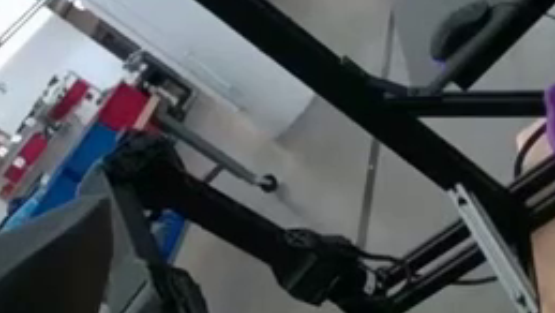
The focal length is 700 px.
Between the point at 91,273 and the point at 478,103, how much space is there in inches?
25.08

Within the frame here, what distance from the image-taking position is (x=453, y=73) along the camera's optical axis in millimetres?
1044

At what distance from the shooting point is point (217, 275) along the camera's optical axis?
4207 mm

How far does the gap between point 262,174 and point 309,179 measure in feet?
2.345

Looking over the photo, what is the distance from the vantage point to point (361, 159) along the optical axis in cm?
358.8

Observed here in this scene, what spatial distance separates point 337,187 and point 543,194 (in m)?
2.849

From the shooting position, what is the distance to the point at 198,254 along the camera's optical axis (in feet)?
15.373

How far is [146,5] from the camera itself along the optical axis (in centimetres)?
443.4

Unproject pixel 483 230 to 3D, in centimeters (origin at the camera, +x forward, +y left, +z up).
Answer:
(73.5, -21.8, -7.7)

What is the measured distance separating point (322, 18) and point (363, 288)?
3790 millimetres

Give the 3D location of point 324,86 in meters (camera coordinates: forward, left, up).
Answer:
(0.704, -0.049, 0.071)

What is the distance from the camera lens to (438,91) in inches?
27.91

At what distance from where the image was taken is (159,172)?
0.825 meters

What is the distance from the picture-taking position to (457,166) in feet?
2.444

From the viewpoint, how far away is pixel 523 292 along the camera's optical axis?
2.327 ft

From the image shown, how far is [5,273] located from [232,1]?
0.612 m

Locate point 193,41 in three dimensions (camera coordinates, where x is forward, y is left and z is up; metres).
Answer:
(4.536, 0.537, 0.750)

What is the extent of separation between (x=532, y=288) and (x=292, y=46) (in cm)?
35.0
